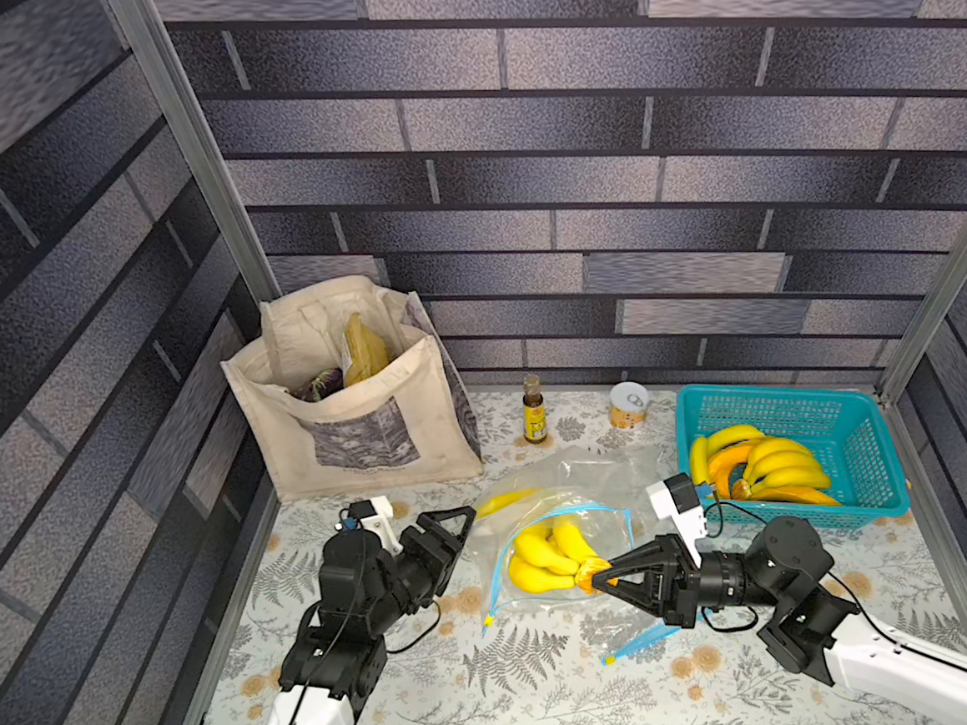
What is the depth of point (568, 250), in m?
1.042
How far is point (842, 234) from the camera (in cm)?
102.1
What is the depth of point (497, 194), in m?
0.960
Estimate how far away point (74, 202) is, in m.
0.670
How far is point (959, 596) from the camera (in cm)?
97.5
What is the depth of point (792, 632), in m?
0.604
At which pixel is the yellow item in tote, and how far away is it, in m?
(370, 351), 0.969 m
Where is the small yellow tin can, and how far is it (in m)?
(627, 400), 1.137 m
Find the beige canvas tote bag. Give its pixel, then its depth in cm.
(347, 386), 85.1 cm
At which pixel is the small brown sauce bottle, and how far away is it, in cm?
(535, 403), 107.5 cm
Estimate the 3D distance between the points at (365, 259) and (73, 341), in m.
0.470
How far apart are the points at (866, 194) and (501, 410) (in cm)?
73.1
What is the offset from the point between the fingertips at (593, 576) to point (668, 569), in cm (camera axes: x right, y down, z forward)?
7.6, -1.3, -2.6
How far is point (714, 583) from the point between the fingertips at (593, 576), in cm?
12.6
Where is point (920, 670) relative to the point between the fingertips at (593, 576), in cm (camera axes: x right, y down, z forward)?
27.6, 5.4, -12.5
